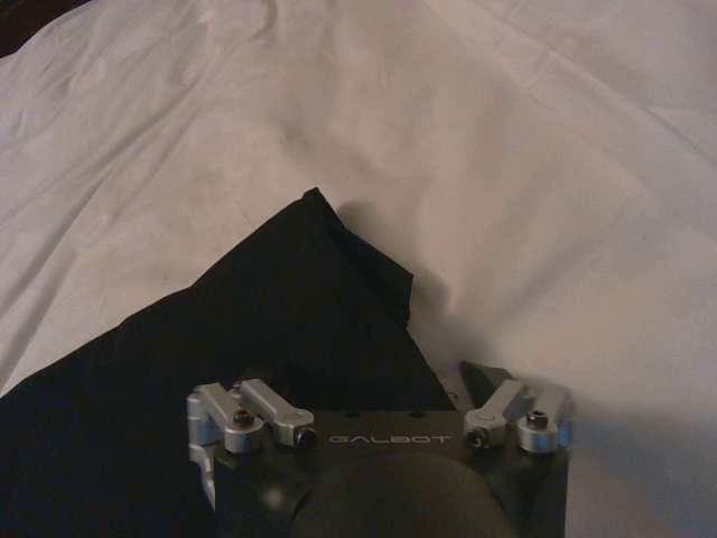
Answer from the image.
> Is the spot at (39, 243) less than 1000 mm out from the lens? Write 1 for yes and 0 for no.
1
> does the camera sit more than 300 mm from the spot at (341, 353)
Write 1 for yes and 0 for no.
0
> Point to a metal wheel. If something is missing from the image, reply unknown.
unknown
